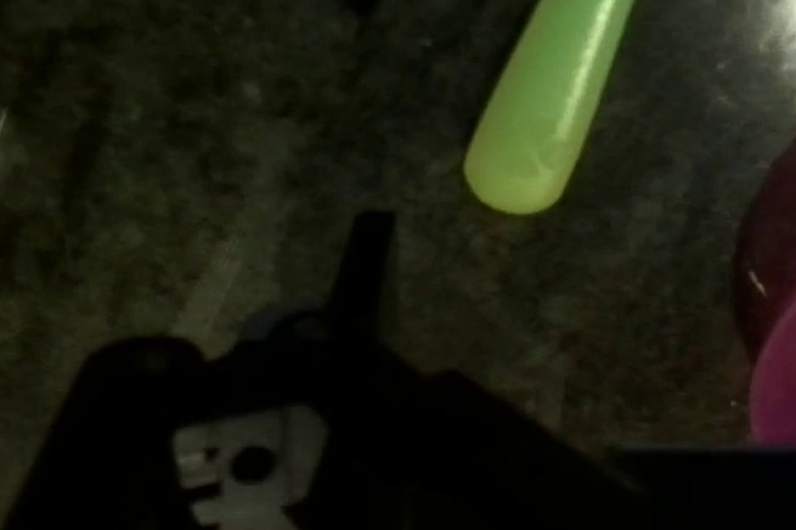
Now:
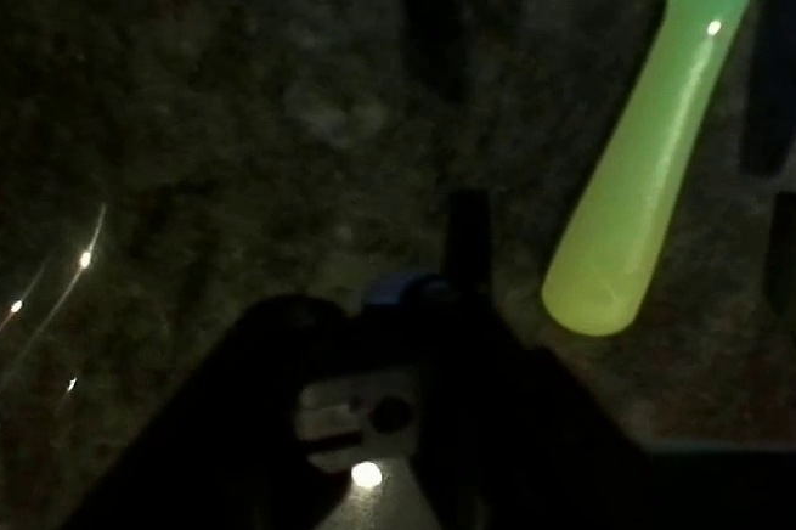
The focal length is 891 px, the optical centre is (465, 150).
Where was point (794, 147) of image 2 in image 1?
[742, 6]
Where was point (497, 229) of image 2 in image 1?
[419, 91]
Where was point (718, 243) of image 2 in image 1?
[654, 114]
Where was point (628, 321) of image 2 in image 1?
[556, 197]
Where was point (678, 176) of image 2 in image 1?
[618, 31]
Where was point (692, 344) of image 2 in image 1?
[618, 230]
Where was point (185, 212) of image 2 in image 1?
[74, 63]
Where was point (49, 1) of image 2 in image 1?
out of view
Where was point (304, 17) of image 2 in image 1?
out of view
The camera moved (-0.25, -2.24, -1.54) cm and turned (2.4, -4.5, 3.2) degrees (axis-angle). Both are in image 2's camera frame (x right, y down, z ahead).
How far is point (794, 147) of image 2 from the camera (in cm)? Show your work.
In image 1: (742, 6)
Lens distortion: small
Without the rotation = (742, 6) rotated by (-2.4, 4.5, -3.2) degrees = (811, 23)
Shift in y = 23 - 147 = -124 px
Pixels from centre = 23 - 150 = -127 px
Depth = (focal length * move down - pixels from centre * move ahead) / shift = (891 * (-2.24) - (-127) * (-1.54)) / (-124) = (-1995.84 - 195.58) / (-124) = -2191.42 / (-124) = 17.7 cm
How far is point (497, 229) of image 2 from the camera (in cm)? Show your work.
In image 1: (419, 91)
Lens distortion: small
Without the rotation = (419, 91) rotated by (-2.4, 4.5, -3.2) degrees = (487, 129)
Shift in y = 129 - 229 = -100 px
Pixels from centre = 129 - 150 = -21 px
Depth = (focal length * move down - pixels from centre * move ahead) / shift = (891 * (-2.24) - (-21) * (-1.54)) / (-100) = (-1995.84 - 32.34) / (-100) = -2028.18 / (-100) = 20.3 cm
